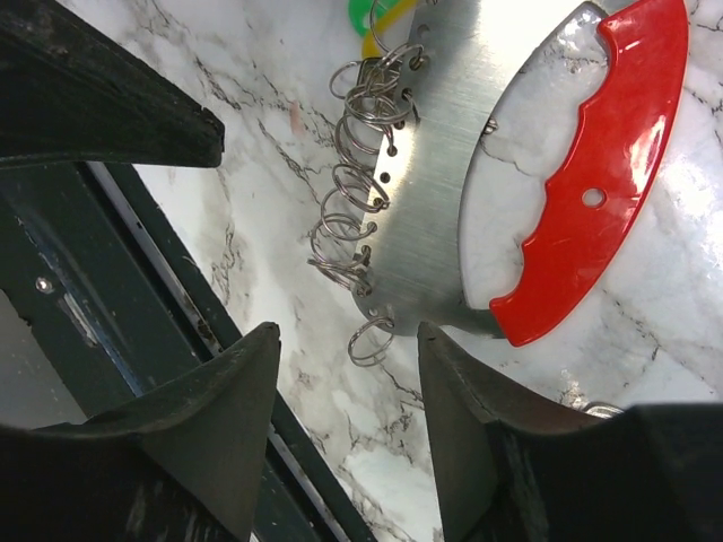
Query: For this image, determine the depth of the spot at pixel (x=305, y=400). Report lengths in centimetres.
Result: It's about 22.0cm away.
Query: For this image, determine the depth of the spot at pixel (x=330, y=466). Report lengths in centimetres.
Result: It's about 22.6cm away.
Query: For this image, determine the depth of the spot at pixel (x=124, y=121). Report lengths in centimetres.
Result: It's about 8.0cm away.
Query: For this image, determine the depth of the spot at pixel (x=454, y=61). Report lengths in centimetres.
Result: It's about 14.8cm away.
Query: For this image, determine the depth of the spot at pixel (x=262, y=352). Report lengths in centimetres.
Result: It's about 12.1cm away.
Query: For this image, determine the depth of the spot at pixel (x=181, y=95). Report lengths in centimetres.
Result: It's about 8.3cm away.
